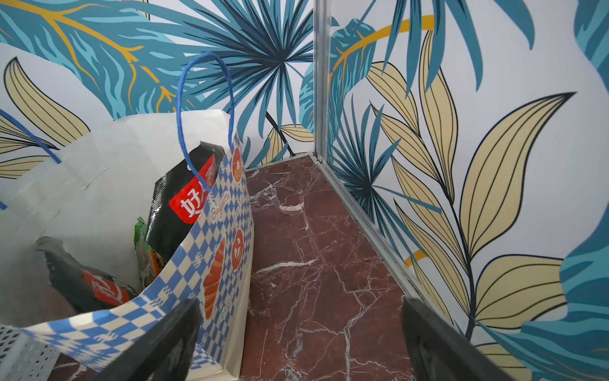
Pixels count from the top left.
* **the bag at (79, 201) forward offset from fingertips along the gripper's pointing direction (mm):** 185
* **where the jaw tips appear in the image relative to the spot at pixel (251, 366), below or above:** above
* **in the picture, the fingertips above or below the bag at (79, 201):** below
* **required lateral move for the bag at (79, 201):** left
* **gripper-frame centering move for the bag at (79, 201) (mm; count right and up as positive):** [-299, -57]
